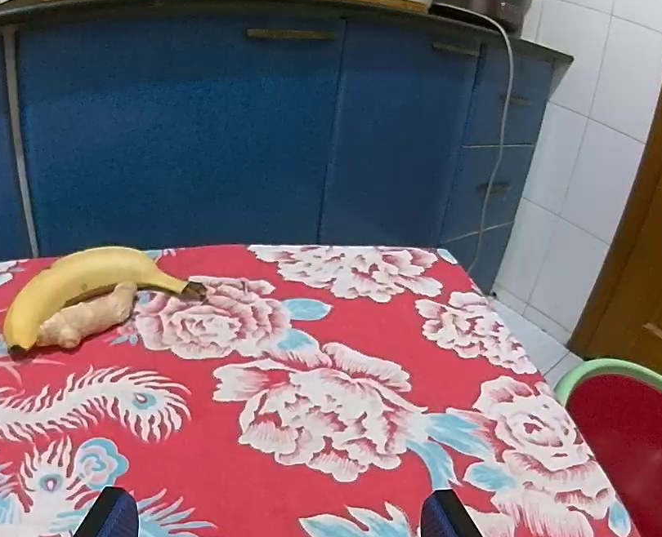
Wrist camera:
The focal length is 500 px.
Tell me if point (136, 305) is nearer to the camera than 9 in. No.
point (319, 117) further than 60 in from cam No.
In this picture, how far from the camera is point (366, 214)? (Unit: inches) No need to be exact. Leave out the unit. 37
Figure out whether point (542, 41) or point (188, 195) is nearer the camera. point (188, 195)
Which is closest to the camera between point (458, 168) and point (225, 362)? point (225, 362)
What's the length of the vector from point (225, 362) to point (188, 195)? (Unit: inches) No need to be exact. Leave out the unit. 15
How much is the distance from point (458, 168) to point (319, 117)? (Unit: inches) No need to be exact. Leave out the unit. 17
